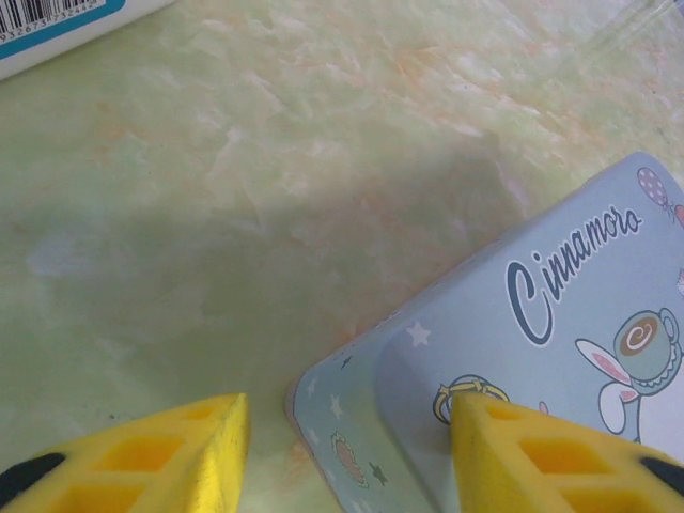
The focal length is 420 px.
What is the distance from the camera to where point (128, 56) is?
0.18 meters

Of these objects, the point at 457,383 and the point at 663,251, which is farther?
the point at 663,251

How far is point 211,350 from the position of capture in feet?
0.49

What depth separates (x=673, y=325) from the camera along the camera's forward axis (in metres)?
0.14

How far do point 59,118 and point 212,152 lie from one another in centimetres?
5.6

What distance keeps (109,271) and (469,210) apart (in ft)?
0.58

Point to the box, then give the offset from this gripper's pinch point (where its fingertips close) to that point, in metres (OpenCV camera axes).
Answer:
(63, 27), offset (-0.102, -0.113, 0.055)

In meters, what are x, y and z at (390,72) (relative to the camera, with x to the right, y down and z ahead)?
(0.028, -0.107, 0.244)

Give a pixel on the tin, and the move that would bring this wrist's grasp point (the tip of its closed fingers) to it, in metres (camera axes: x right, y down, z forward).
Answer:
[534,353], offset (0.050, -0.004, 0.016)

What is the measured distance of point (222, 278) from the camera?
161 mm

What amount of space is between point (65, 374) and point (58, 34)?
121mm

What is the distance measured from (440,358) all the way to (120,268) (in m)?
0.11

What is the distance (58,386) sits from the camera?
128 millimetres

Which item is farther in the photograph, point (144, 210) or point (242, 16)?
point (242, 16)

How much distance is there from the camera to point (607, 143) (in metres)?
0.32

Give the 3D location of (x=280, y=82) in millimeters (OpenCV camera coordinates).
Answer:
(-30, -86, 208)

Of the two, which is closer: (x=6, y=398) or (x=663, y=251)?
(x=6, y=398)

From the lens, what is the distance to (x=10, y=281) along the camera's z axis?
133 mm

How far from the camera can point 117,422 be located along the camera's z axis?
131 mm
